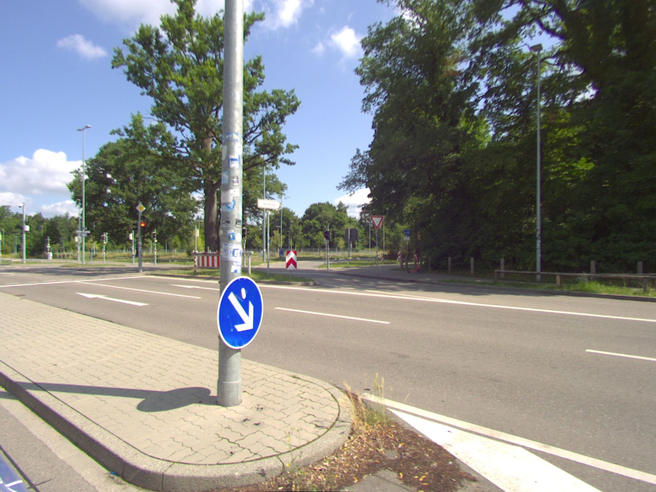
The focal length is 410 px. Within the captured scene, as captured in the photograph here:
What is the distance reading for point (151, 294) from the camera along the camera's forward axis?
13.3 meters

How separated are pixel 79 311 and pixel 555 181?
66.0 ft

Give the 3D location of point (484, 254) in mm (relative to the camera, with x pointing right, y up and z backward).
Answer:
(8375, -434, -22513)

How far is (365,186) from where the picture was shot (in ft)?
84.2

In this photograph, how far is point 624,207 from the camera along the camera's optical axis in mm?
17276

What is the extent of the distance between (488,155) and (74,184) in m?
66.2

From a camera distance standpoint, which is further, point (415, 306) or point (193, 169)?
point (193, 169)

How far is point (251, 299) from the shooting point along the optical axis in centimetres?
1163

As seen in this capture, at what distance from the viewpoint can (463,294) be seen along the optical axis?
43.5ft

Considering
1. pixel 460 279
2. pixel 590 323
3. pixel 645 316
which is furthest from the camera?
pixel 460 279

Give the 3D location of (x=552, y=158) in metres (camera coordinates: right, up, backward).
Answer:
(11.43, 4.39, -21.65)

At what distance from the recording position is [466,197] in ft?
80.2

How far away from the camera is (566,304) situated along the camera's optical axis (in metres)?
11.0

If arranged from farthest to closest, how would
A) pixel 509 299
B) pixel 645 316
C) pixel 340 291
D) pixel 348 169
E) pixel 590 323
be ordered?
pixel 348 169 > pixel 340 291 > pixel 509 299 > pixel 645 316 > pixel 590 323

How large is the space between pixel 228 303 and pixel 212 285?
5.93 metres

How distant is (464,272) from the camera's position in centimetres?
2302

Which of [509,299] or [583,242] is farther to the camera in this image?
[583,242]

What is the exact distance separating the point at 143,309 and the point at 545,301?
421 inches

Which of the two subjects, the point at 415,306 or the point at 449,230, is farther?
the point at 449,230

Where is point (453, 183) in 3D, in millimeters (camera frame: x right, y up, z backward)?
(7186, 3512, -24025)

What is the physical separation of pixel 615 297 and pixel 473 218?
11056 mm

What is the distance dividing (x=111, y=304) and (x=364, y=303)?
6.99m

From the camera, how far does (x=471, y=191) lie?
2392cm
